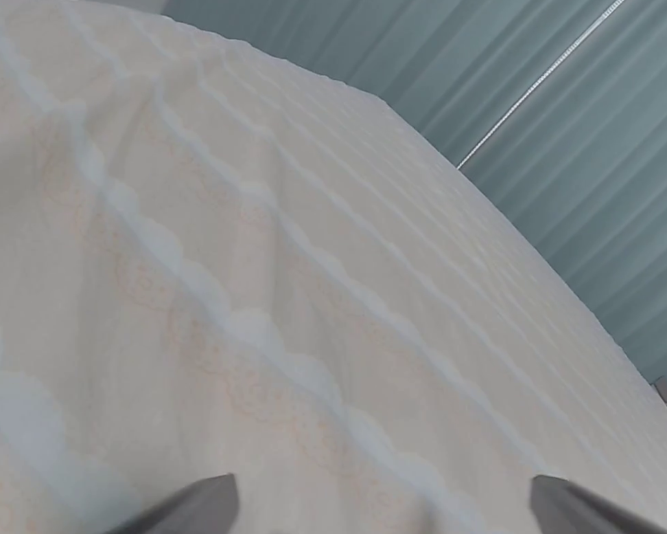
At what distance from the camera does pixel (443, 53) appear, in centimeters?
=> It's about 115.5 cm away.
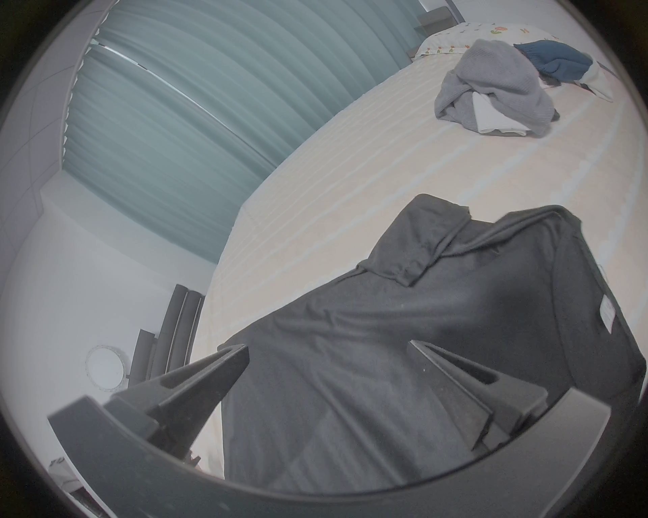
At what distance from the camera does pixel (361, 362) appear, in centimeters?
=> It's about 16.5 cm away.
